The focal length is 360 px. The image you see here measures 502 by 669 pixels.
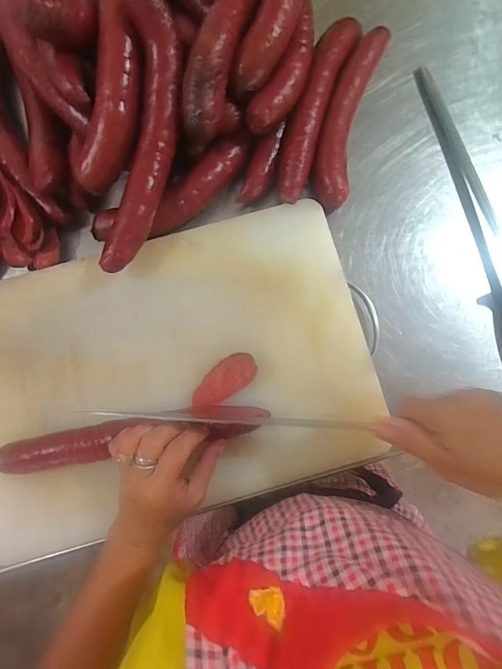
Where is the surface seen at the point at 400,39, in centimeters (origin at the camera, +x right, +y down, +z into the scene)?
(20.1, -39.6, 47.7)

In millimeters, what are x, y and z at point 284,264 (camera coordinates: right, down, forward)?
(38, -78, 400)

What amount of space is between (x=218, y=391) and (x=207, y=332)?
7.1cm

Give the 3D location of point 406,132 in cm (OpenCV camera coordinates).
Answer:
(19.8, -25.7, 45.3)

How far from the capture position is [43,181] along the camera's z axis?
388mm

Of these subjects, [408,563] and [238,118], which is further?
[238,118]

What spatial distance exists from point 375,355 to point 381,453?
106 mm

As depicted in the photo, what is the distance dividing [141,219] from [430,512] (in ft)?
4.38

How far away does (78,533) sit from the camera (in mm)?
369

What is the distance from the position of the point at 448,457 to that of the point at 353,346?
0.15 m

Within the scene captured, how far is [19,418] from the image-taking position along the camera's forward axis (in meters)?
0.38

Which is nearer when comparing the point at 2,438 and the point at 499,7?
the point at 2,438

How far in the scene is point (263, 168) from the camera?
0.41 m

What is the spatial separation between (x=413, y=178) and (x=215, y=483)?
0.43 m

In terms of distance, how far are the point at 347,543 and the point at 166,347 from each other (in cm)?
25.3

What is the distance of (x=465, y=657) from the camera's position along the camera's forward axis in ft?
0.53

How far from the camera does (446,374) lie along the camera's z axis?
410 mm

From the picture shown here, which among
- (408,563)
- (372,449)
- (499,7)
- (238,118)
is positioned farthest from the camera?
(499,7)

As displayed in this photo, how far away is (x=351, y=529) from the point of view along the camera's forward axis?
244mm

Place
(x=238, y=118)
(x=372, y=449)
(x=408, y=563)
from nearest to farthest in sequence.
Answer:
(x=408, y=563) → (x=372, y=449) → (x=238, y=118)

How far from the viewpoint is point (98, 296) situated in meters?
0.40

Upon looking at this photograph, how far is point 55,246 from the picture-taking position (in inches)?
16.82

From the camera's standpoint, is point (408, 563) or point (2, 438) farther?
point (2, 438)
